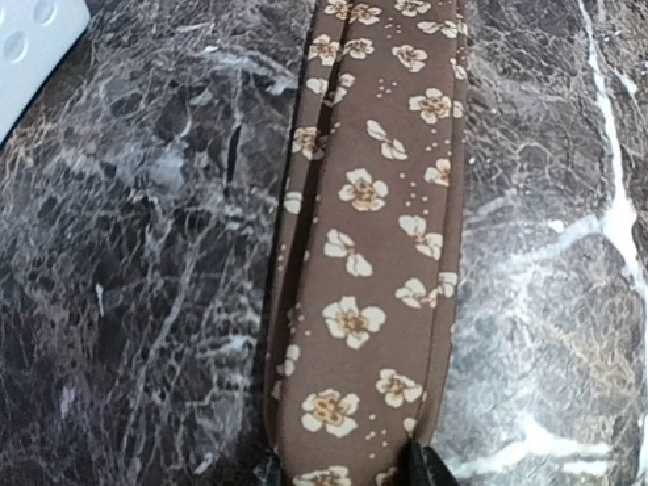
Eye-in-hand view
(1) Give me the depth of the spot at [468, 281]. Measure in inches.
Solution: 4.3 inches
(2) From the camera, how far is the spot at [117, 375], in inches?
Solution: 4.1 inches
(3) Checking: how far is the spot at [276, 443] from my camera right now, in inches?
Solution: 3.5 inches
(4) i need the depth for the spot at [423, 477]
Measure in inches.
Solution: 3.1 inches
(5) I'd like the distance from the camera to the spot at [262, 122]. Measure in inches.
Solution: 4.8 inches
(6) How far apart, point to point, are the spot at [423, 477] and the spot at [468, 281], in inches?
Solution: 2.0 inches
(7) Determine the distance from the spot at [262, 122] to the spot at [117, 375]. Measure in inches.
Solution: 3.1 inches
